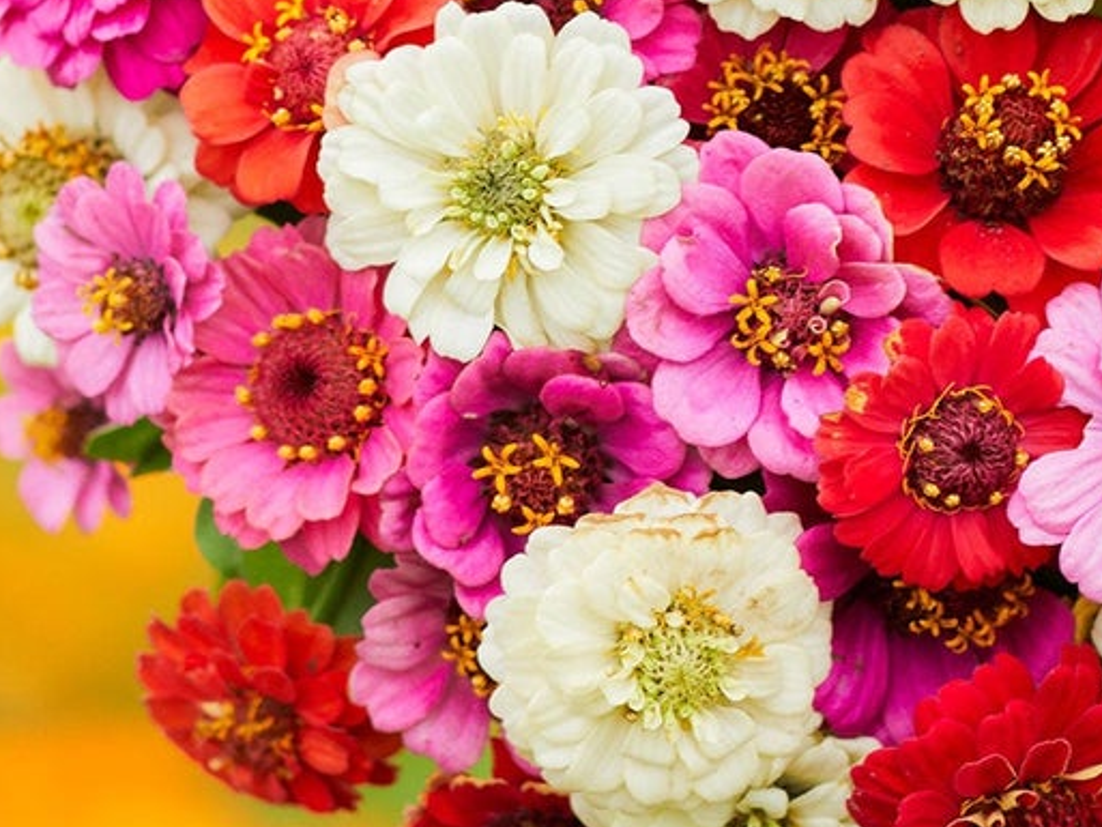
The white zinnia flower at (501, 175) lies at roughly 788 millimetres from the camera.
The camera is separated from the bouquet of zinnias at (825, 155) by 811 millimetres.
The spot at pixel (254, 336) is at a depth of 813 millimetres.
